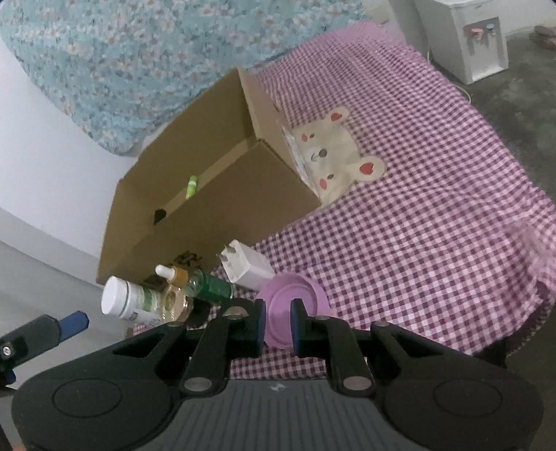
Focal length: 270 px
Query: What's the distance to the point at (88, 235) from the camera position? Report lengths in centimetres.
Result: 82.1 centimetres.
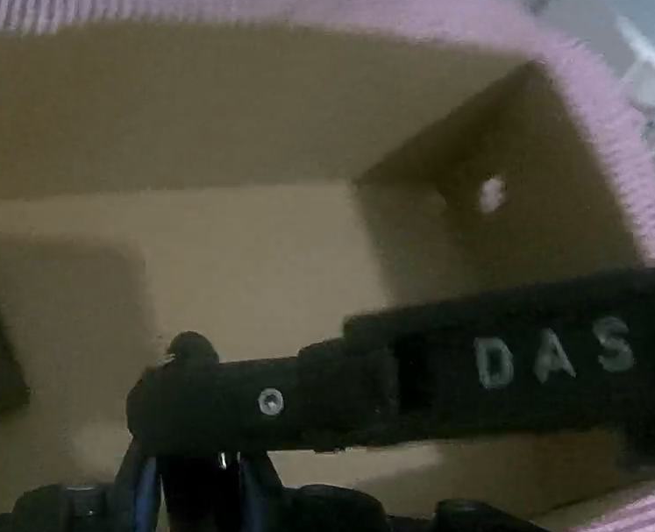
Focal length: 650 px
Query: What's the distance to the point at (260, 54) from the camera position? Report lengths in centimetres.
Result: 27.3 centimetres.
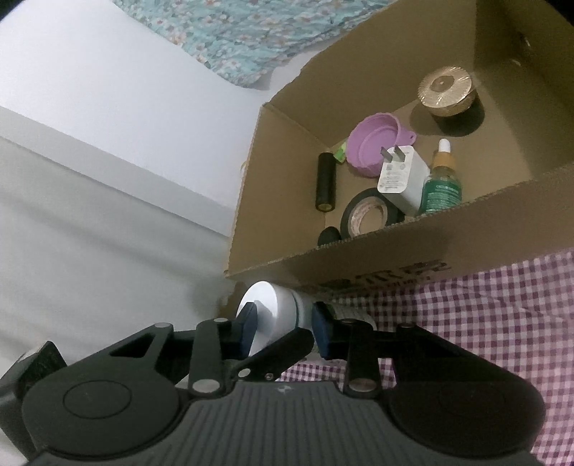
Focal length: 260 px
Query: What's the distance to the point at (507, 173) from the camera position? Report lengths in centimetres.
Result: 14.8 centimetres.
